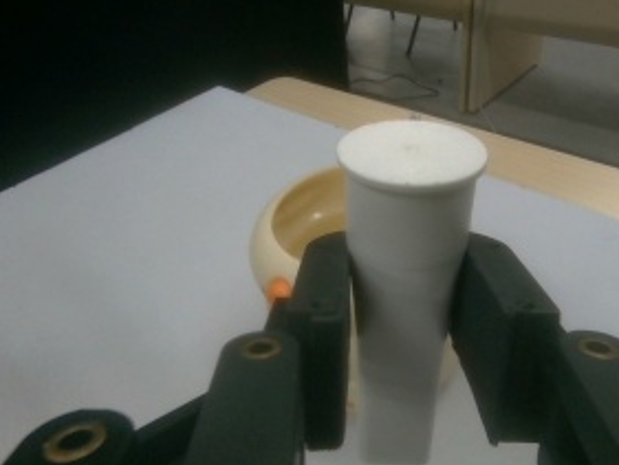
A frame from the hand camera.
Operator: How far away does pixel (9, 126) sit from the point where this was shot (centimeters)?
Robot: 70.5
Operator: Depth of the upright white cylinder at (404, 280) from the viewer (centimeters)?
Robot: 8.4
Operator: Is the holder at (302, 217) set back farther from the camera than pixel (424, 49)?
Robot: no
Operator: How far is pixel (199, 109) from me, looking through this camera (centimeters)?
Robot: 56.6
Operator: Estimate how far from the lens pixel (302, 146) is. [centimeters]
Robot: 46.9
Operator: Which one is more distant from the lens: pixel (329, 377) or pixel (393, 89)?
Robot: pixel (393, 89)
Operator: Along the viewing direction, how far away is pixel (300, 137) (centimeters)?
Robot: 48.2
